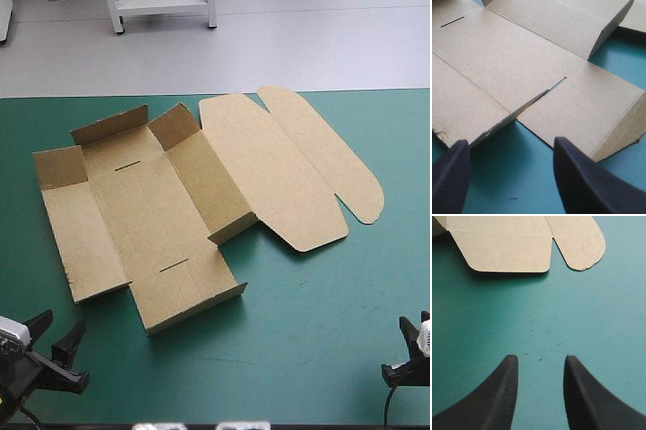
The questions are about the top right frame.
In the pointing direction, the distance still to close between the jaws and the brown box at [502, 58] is 28.8 cm.
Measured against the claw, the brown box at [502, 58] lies left.
